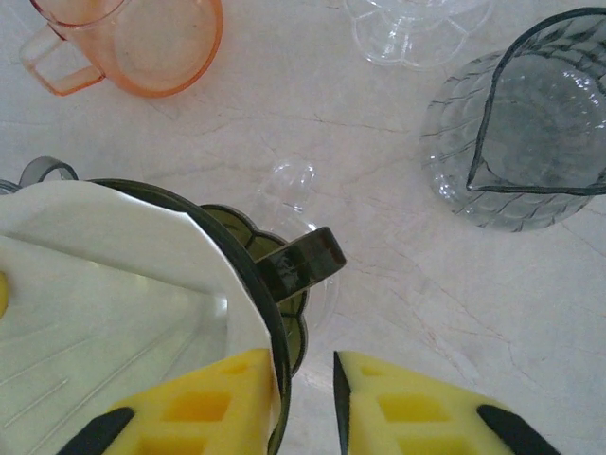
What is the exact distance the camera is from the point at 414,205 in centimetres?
25.4

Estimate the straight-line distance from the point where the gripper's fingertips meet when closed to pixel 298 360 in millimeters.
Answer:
79

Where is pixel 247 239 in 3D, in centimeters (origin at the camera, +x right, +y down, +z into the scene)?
(-2.3, 0.5, 17.0)

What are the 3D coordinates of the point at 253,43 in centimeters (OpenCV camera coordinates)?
(-3.3, -13.6, 27.2)

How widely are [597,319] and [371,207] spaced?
0.523 feet

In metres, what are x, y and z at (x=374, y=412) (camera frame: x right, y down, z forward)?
(0.013, 0.031, 0.062)

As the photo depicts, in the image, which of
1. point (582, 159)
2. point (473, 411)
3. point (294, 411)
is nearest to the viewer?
point (473, 411)

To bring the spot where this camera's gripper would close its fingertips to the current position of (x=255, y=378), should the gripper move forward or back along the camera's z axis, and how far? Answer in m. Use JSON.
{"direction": "back", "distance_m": 0.019}

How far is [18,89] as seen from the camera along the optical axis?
0.307m

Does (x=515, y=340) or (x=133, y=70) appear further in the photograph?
(x=133, y=70)

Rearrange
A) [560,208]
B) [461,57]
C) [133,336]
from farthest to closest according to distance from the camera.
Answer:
1. [461,57]
2. [560,208]
3. [133,336]

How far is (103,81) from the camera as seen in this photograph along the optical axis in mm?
294

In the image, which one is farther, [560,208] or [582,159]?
[582,159]

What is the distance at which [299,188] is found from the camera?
0.878ft

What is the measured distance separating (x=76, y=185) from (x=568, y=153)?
0.873 feet

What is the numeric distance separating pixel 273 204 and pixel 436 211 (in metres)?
0.114

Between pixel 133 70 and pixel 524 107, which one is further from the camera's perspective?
pixel 133 70

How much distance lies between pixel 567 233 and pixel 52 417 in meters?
0.284

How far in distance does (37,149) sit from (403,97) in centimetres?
29.4

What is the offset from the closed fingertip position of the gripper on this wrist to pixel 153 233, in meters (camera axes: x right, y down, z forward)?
(-0.044, -0.034, 0.016)

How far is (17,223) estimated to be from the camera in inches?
4.04

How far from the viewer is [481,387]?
0.248 m

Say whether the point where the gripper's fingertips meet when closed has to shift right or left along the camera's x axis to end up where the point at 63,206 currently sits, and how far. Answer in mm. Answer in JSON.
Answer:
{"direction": "left", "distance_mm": 65}

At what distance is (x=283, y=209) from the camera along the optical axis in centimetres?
27.0

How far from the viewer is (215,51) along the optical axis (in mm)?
274

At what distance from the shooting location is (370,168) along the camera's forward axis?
0.848 feet

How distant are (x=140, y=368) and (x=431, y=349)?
0.191 m
